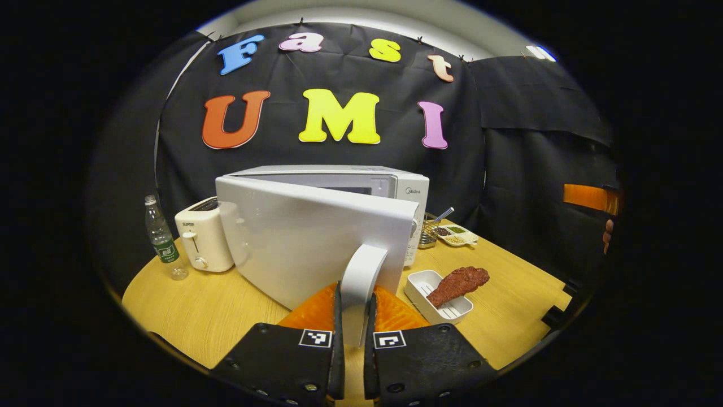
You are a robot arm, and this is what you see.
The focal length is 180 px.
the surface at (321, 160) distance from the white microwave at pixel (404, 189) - 47cm
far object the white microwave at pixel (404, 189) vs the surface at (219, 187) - The white microwave at pixel (404, 189)
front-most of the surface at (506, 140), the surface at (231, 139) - The surface at (231, 139)
